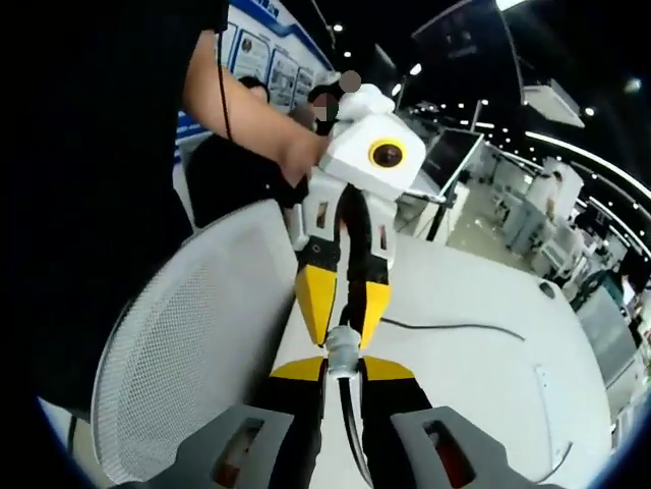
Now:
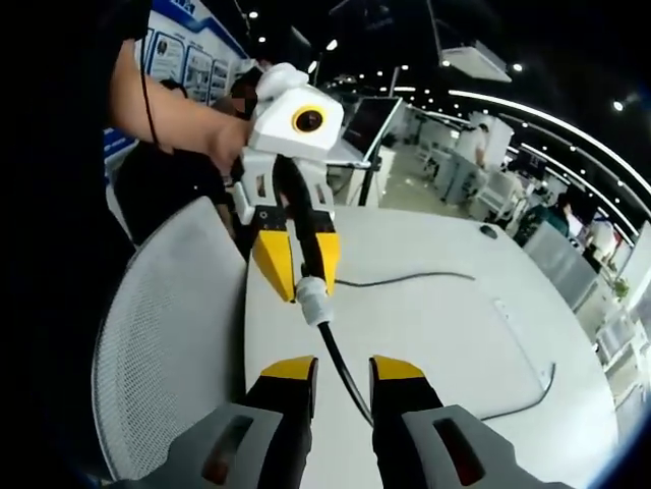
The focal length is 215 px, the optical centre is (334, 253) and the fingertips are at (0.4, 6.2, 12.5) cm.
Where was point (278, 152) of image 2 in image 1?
[348, 181]
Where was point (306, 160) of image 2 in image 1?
[376, 196]
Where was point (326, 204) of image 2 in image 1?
[386, 250]
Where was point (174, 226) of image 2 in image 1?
[234, 223]
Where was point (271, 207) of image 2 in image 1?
[326, 241]
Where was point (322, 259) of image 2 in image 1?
[366, 310]
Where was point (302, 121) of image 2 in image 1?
[380, 154]
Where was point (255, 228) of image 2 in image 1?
[304, 260]
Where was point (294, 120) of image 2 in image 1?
[371, 151]
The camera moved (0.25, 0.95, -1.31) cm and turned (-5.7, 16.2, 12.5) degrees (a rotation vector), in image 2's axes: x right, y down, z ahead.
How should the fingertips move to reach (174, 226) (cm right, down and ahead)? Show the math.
In image 1: (234, 223)
Lens distortion: too large to triangulate
Depth by eye: about 23.3 cm
Right of the camera: about -22.0 cm
Down from the camera: about -3.7 cm
From the fingertips = (right, down, depth) - fingertips = (-22.0, -3.7, 23.3) - (0.4, 6.2, 12.5) = (-22.4, -9.9, 10.8) cm
Is that point where the fingertips would close? no
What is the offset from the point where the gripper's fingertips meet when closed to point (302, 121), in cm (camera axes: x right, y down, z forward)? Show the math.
In image 1: (380, 154)
Lens distortion: too large to triangulate
Depth by eye: about 14.4 cm
Right of the camera: about -2.5 cm
Down from the camera: about -10.3 cm
From the fingertips = (right, down, depth) - fingertips = (-2.5, -10.3, 14.4) - (0.4, 6.2, 12.5) = (-2.9, -16.5, 1.9) cm
Is that point where the fingertips would close? no
